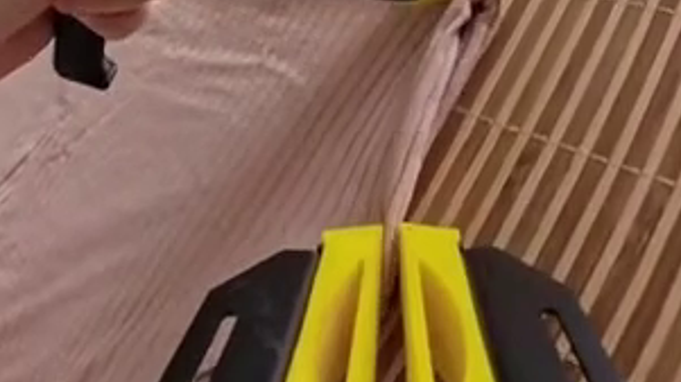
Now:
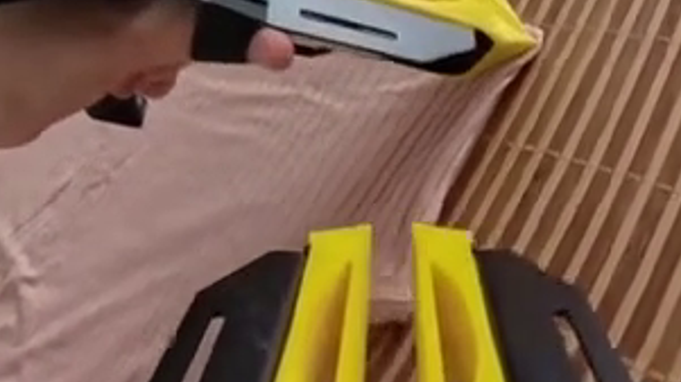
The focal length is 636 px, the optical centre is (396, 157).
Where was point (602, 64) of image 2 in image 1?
[596, 36]
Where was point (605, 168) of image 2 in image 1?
[598, 157]
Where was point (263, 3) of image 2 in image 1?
moved
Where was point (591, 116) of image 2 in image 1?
[584, 97]
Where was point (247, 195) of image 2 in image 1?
[206, 175]
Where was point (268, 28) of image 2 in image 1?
moved
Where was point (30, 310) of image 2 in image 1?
out of view
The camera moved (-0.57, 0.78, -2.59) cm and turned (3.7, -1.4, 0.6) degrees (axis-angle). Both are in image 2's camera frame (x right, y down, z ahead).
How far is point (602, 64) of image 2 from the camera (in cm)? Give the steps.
Same point in image 1: (596, 36)
Lens distortion: too large to triangulate
Estimated depth ≈ 23.9 cm
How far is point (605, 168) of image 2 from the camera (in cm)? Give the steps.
Same point in image 1: (598, 157)
Lens distortion: small
Without the rotation = (598, 157) rotated by (-3.7, 1.4, -0.6) degrees = (616, 196)
Parallax in y = 196 - 168 = 28 px
Pixels from centre = 196 - 157 = 39 px
Depth = (focal length × move down - pixels from centre × move ahead) / parallax = (636 × 0.78 - 39 × (-2.59)) / 28 = (496.08 - (-101.01)) / 28 = 597.09 / 28 = 21.3 cm
